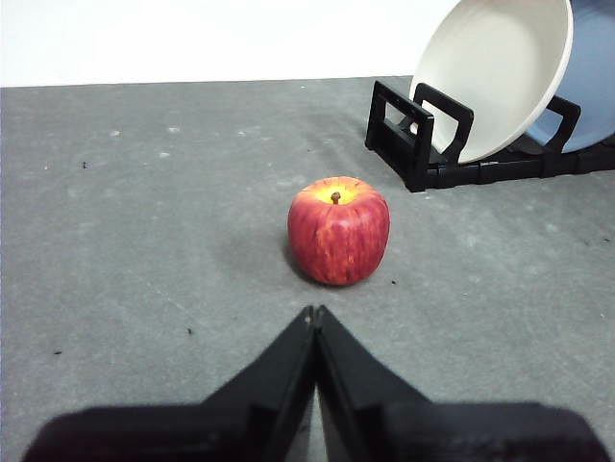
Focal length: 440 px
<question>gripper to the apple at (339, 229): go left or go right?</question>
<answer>Right</answer>
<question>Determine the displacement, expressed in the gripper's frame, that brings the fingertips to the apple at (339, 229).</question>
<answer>1.6 centimeters to the right, then 2.4 centimeters down, then 14.5 centimeters forward</answer>
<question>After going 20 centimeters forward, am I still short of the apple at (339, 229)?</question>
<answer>Nope</answer>
